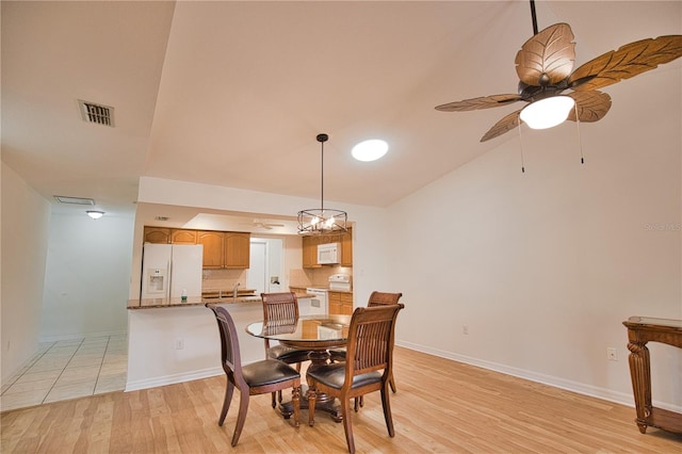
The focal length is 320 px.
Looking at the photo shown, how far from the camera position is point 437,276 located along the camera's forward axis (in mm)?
4730

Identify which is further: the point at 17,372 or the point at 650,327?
the point at 17,372

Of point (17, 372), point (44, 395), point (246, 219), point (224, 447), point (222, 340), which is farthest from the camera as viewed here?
point (246, 219)

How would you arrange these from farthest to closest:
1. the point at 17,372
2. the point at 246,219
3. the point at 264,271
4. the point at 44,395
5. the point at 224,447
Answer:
the point at 264,271 > the point at 246,219 > the point at 17,372 > the point at 44,395 > the point at 224,447

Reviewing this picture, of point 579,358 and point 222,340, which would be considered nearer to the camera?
point 222,340

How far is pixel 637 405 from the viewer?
243cm

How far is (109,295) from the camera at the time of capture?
6227mm

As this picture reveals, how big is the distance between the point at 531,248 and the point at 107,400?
15.5 ft

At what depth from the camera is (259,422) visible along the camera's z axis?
2.59 meters

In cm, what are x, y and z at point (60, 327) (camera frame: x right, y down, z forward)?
(-512, 184, 579)

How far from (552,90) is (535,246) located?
2519 millimetres

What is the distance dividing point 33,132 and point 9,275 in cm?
203

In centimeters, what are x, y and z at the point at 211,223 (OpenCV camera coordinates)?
(-242, -7, 594)

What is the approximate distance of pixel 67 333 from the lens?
582 cm

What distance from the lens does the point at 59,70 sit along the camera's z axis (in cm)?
175

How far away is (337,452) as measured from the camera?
2.17m

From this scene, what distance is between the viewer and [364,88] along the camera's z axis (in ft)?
8.84

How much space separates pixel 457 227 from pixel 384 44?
9.61 ft

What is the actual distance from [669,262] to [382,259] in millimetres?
3521

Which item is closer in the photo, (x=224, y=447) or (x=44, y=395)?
(x=224, y=447)

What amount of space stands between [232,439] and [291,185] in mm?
2915

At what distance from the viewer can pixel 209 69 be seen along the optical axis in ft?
7.43

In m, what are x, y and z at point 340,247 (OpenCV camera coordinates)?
(-0.01, 0.41, 6.32)
